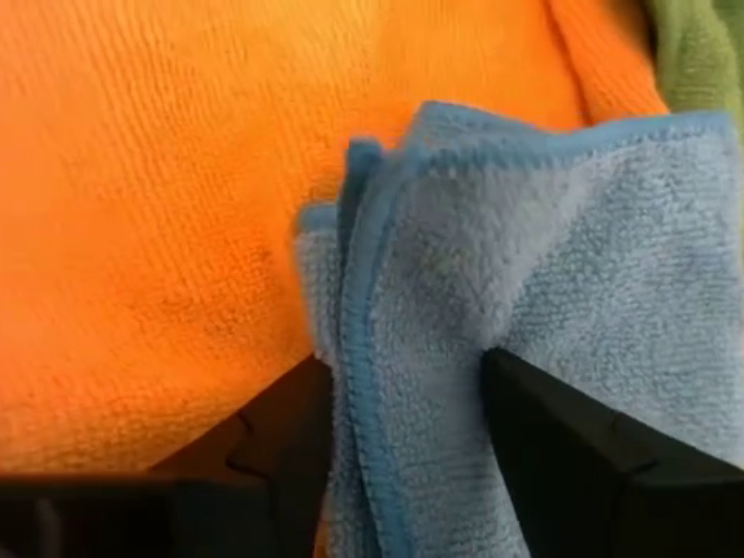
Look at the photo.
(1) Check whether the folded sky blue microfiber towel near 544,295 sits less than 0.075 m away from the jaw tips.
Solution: yes
